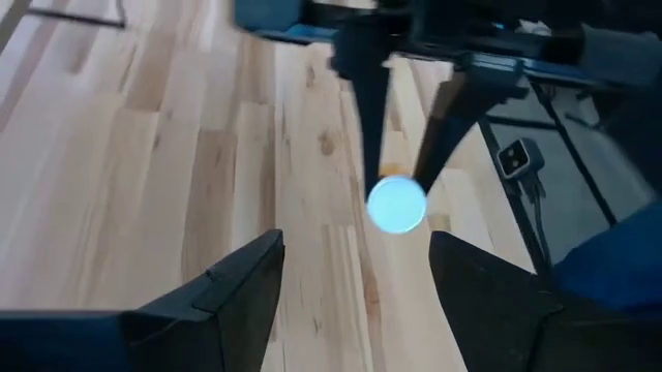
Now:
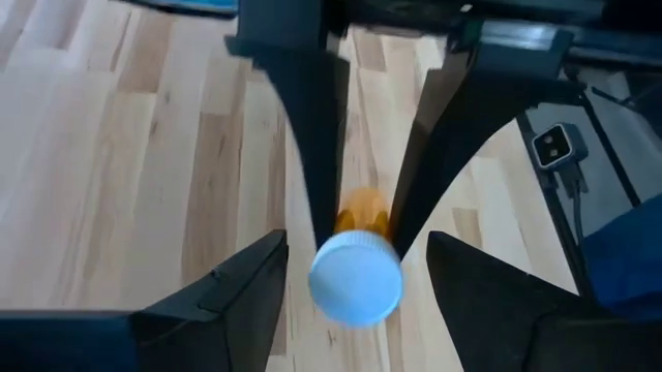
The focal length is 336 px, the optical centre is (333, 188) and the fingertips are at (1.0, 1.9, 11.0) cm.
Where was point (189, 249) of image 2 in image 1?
[188, 250]
